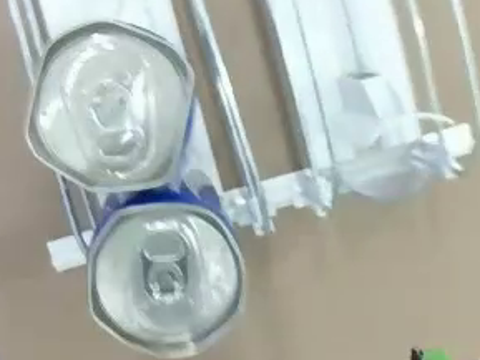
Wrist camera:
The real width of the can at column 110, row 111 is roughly 2in.
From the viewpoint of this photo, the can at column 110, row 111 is 7in away.
